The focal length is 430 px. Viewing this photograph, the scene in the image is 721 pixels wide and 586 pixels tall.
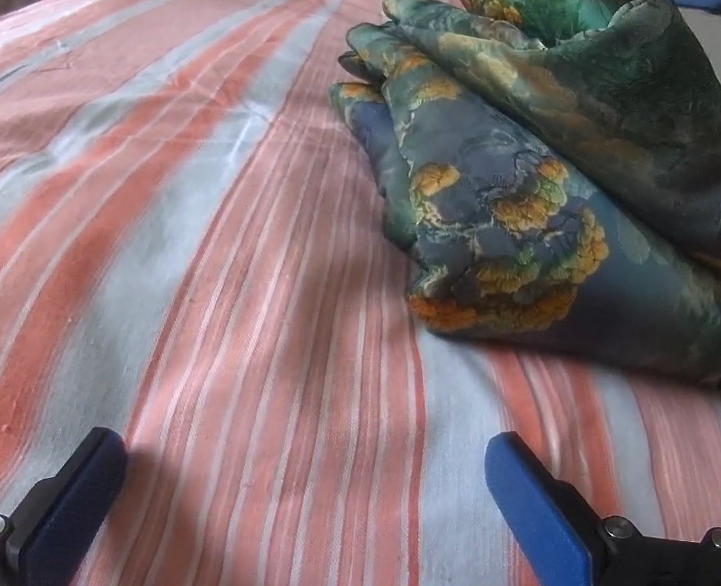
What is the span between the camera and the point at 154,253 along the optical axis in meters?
0.13

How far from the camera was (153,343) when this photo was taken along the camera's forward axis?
0.368 feet

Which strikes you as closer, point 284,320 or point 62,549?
point 62,549

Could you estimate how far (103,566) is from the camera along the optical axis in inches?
2.74

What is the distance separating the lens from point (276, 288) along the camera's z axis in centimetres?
14.1

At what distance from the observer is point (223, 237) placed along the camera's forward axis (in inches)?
5.87

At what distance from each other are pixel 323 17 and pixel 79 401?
52.4 cm

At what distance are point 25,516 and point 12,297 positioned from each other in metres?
0.08

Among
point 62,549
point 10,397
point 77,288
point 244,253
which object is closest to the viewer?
point 62,549

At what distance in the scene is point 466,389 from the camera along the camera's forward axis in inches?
5.42

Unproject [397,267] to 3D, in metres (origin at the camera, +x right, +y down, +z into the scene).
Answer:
(0.015, -0.010, 0.169)

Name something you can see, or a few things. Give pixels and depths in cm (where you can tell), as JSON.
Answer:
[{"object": "striped bed", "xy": [98, 268], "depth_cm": 12.1}, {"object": "green floral garment", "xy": [588, 177]}]

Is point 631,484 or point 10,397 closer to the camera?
point 10,397

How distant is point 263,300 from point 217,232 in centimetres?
3.5

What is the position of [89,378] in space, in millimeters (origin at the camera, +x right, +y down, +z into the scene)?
(-73, 23, 99)

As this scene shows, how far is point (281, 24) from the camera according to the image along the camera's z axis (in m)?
0.37

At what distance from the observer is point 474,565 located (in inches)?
3.81

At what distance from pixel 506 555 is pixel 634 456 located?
0.267 feet
